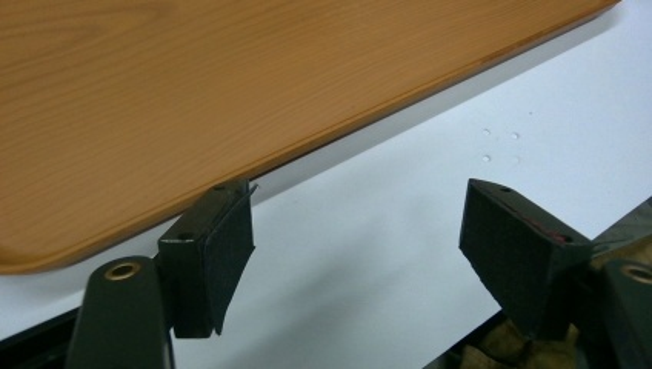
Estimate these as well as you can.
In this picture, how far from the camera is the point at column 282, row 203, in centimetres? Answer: The camera is 14.4 centimetres from the point at column 282, row 203.
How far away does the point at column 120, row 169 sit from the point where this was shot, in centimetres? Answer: It's roughly 14.3 centimetres from the lens.
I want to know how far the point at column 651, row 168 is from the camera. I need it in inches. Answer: Roughly 6.5 inches from the viewpoint.
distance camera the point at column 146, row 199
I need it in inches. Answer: Depth: 5.5 inches.
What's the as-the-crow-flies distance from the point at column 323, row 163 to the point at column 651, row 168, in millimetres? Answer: That's roughly 164 millimetres.
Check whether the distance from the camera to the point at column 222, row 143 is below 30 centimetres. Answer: Yes.
